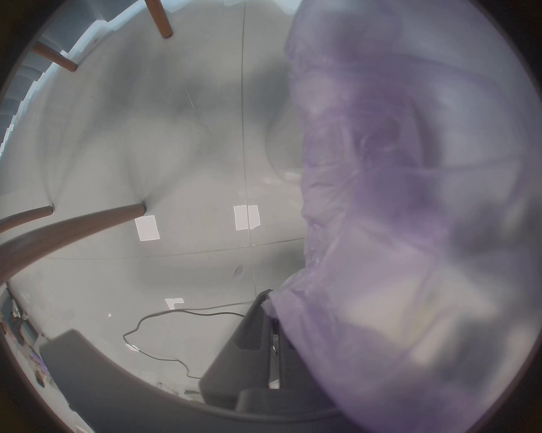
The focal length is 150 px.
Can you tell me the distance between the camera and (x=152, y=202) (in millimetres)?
248

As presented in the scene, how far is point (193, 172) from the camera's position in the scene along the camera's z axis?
0.257 meters

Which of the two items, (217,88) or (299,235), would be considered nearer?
(217,88)

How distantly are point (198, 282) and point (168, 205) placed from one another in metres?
0.196

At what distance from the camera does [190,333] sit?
0.357 metres

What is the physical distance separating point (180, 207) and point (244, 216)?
0.434 ft

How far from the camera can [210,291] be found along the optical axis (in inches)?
13.11

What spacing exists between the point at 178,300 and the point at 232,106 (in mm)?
478

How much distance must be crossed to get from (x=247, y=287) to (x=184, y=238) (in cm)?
19.9

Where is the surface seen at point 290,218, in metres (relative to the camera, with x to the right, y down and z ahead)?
(0.045, 0.004, 0.335)

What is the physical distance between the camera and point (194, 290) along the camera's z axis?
0.322 meters

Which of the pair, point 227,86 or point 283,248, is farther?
point 283,248

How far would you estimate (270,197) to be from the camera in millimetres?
311

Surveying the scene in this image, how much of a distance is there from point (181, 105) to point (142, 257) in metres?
0.339

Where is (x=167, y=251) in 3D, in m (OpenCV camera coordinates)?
(-0.229, 0.076, 0.281)

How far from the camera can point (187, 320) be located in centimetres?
34.1

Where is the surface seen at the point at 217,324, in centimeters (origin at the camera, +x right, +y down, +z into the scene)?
(-16.1, 32.7, 36.9)

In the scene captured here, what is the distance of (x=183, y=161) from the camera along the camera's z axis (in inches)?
9.71

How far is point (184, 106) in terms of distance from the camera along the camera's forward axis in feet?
0.711

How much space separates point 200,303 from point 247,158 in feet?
1.246

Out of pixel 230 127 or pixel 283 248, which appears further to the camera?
pixel 283 248
